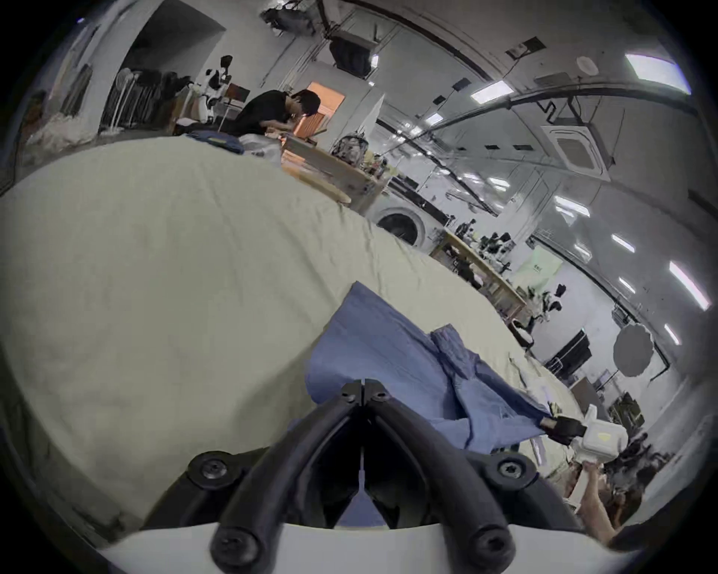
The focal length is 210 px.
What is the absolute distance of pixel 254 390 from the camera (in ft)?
0.607

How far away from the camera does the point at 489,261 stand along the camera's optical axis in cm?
409.4

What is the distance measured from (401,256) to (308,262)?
50.1 cm

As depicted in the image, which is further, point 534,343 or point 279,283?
point 534,343

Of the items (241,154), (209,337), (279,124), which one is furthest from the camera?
(279,124)

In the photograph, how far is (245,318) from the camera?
240mm

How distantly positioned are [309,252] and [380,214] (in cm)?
125.0

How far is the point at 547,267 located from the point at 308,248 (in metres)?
5.723

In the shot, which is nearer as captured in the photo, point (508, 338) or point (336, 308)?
point (336, 308)

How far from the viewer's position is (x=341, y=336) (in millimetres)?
271

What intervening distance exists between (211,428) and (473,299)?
120.4 centimetres

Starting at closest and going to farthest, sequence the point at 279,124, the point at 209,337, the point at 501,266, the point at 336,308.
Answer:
the point at 209,337 → the point at 336,308 → the point at 279,124 → the point at 501,266

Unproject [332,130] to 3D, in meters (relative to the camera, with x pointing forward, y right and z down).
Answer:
(4.964, -0.759, -4.469)

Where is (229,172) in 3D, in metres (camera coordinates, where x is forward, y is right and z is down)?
(0.517, -0.403, -0.359)

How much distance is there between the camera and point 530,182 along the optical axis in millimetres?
4909

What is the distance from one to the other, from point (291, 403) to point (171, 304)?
0.586 ft

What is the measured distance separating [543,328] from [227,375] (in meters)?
4.982

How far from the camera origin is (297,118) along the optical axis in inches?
51.05

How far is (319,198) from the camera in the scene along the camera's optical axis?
32.92 inches

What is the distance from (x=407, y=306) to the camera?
1.702ft

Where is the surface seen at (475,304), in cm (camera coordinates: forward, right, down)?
(100.9, 60.9, 8.5)

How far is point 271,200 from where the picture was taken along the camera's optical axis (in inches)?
21.07

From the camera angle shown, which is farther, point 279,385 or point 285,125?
point 285,125
